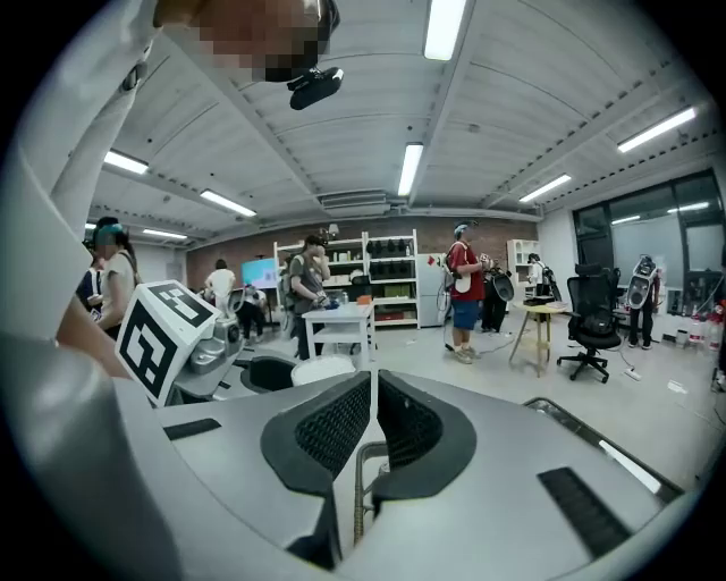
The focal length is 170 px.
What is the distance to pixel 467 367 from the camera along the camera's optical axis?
179.6 centimetres

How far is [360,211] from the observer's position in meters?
3.535

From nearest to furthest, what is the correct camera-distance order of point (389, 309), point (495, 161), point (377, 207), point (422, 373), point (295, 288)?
point (295, 288) → point (422, 373) → point (495, 161) → point (377, 207) → point (389, 309)

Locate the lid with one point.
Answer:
[322,371]

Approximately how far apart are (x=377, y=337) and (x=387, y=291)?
1007mm

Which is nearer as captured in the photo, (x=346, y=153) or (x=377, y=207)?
(x=346, y=153)

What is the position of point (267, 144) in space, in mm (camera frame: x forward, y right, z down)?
(1486, -1207, -1678)

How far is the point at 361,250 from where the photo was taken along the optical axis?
3.726 metres

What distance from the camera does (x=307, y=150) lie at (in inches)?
76.37

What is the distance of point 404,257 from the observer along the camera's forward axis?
3321 mm

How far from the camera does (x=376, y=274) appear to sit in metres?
3.434

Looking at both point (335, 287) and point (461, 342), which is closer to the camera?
point (461, 342)

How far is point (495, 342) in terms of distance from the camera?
2.318 m

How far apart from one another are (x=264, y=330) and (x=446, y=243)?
4797mm

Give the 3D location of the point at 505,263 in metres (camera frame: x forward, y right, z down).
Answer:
(3.724, 3.481, -0.606)

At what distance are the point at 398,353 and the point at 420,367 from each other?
476mm

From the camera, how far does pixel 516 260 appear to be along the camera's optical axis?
3490 millimetres

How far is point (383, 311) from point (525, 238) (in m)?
4.348
